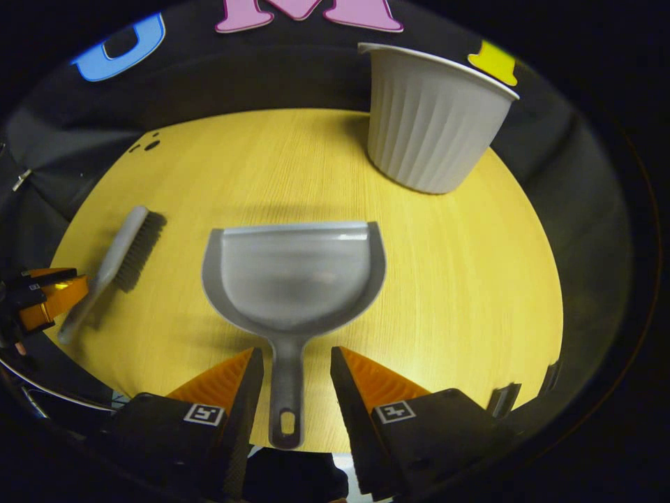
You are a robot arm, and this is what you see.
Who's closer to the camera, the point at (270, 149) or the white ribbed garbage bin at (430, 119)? the white ribbed garbage bin at (430, 119)
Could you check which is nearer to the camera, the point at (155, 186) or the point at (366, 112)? the point at (155, 186)
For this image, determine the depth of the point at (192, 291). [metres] 0.182 m
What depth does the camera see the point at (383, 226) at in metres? 0.241 m
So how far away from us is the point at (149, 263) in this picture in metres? 0.190 m
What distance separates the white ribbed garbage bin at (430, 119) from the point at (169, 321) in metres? 0.339 m
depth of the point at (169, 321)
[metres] 0.164 m
